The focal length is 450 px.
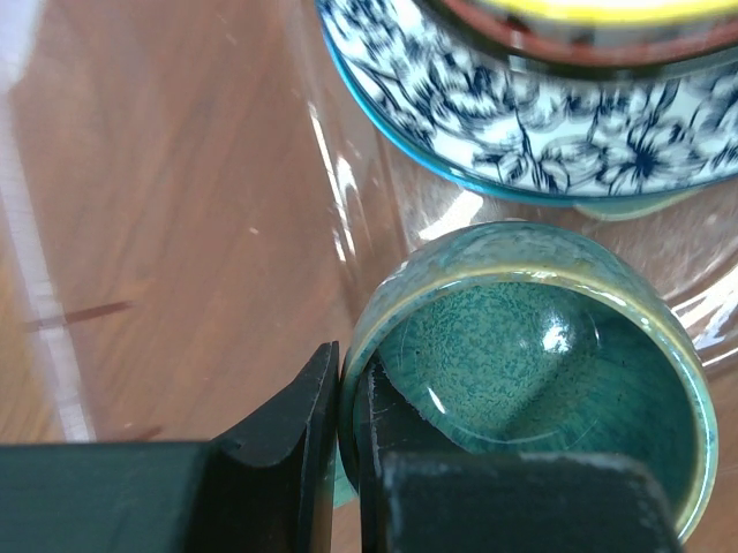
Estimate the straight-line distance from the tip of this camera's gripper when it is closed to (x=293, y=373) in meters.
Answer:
0.151

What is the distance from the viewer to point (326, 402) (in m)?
0.096

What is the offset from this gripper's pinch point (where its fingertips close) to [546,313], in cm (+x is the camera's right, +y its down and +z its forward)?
(7.1, -1.2, 1.7)

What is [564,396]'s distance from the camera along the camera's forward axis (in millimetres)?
166

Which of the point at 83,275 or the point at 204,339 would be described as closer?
the point at 204,339

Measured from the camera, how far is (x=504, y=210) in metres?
0.235

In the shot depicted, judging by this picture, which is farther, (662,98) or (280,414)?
(662,98)

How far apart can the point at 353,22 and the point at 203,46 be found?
0.486 ft

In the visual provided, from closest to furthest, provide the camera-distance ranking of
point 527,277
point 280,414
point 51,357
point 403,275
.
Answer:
point 280,414 → point 527,277 → point 403,275 → point 51,357

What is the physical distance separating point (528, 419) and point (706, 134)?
11.6 centimetres

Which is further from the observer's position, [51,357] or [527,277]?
[51,357]

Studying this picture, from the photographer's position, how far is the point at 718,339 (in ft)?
0.706

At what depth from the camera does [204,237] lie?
0.959 ft

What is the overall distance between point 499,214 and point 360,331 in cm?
14.0

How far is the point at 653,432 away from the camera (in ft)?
0.420

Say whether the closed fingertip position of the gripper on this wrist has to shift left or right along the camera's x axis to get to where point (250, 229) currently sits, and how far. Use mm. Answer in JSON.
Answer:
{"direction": "left", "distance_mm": 71}

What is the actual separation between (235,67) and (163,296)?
0.520 feet

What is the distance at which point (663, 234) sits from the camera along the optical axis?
21.5 cm

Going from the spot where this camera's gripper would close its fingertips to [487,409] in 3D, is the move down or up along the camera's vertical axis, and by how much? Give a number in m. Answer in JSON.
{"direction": "down", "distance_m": 0.027}

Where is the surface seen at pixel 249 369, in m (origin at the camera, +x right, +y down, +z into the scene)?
(-0.084, 0.059, 0.297)

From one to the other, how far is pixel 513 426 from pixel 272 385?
0.171 meters

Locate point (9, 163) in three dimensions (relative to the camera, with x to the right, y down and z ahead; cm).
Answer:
(-27.4, -8.8, 33.2)

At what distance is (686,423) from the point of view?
0.360 feet

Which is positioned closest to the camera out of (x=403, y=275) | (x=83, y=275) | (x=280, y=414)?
(x=280, y=414)

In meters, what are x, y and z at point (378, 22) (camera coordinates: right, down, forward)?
(0.001, -0.098, 0.170)

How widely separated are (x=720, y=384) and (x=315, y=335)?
0.216 m

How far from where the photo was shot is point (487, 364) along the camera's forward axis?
0.175 m
